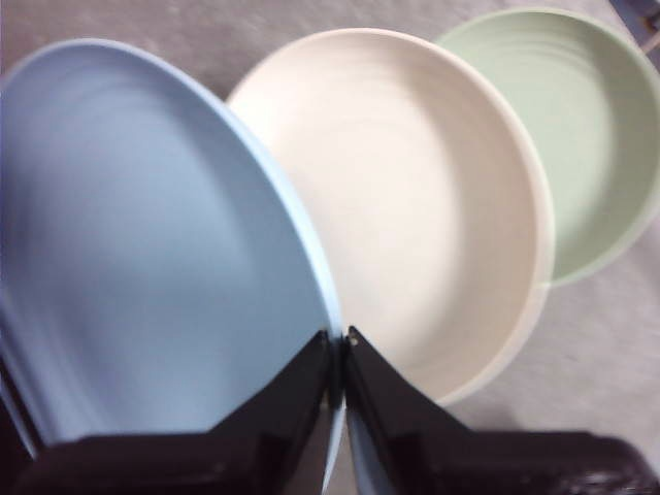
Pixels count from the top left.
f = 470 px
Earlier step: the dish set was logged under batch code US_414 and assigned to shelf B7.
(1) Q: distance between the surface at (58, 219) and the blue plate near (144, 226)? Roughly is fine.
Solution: ~43 millimetres
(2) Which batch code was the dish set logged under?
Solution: It was logged under batch code US_414.
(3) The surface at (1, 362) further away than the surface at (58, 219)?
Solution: Yes
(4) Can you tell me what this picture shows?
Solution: A dark gripper is at the rim of a blue dish, with a cream dish and a pale green dish beside it on a grey surface.
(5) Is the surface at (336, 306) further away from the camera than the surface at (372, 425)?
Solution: Yes
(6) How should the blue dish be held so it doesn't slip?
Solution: Grip it firmly by the rim and keep it steady while moving it slowly.
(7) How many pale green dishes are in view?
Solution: Just one.
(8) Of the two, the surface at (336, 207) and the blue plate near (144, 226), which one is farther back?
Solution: The surface at (336, 207)
